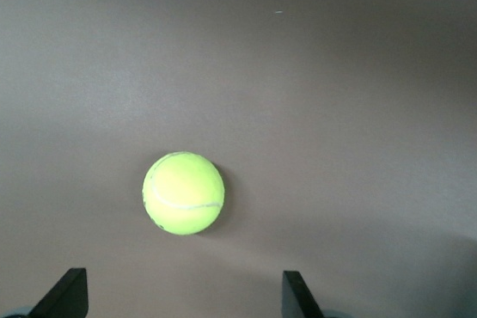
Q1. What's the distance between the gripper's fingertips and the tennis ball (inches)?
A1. 3.8 inches

